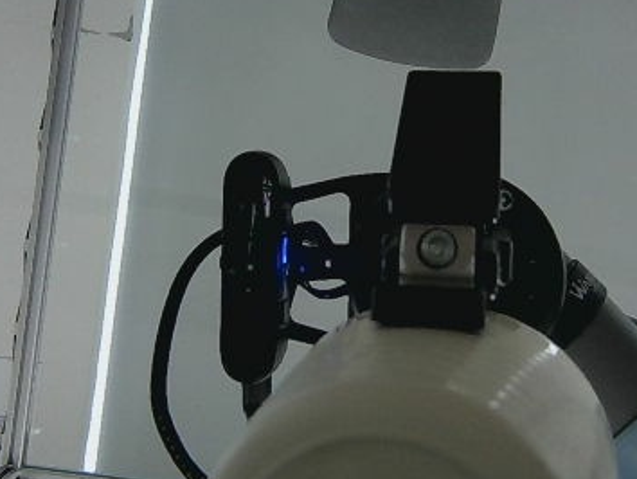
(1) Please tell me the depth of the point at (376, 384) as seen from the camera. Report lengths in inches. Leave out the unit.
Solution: 5.1
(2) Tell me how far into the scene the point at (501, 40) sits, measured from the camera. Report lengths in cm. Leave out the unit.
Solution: 236.5
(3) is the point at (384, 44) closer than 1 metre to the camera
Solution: No
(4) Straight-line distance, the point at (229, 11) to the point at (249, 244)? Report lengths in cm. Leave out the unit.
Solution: 220.3
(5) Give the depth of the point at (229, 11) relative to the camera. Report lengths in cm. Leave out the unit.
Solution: 239.8
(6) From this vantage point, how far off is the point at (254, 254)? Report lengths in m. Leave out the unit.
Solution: 0.309
